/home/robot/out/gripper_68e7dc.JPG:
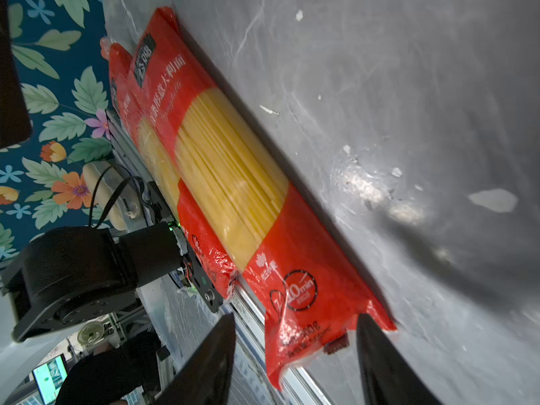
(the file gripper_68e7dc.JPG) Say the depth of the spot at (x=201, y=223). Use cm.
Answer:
19.7 cm, roughly.
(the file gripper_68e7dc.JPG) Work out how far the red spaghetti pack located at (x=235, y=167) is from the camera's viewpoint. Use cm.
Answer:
Roughly 15.0 cm.
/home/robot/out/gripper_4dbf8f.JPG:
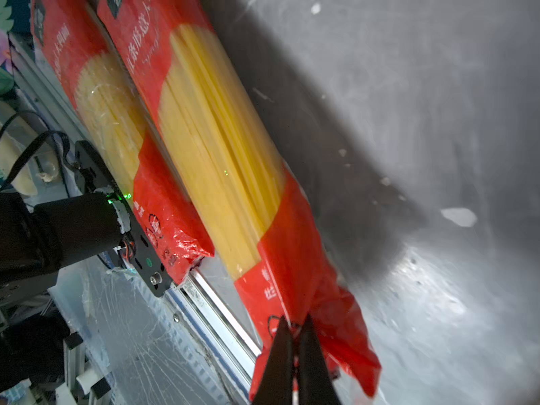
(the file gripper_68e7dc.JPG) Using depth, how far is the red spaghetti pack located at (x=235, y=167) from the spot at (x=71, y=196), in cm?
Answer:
They're about 54.3 cm apart.
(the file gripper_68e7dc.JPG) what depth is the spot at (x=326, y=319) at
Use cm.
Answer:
About 12.0 cm from the camera.
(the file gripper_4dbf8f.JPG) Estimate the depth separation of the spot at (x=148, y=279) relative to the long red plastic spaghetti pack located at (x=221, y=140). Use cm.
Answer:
The spot at (x=148, y=279) is farther by 18.1 cm.
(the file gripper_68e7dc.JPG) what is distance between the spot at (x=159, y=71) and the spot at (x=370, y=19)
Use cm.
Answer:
About 16.4 cm.
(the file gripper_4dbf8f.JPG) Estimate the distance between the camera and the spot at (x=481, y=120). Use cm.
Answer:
It's 8.5 cm away.
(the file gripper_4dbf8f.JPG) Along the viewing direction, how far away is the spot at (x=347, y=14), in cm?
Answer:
The camera is 10.4 cm from the spot at (x=347, y=14).
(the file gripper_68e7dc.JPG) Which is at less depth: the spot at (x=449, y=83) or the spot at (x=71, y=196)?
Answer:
Pretty sure it's the spot at (x=449, y=83).
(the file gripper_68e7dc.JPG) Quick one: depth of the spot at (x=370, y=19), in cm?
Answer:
9.2 cm.
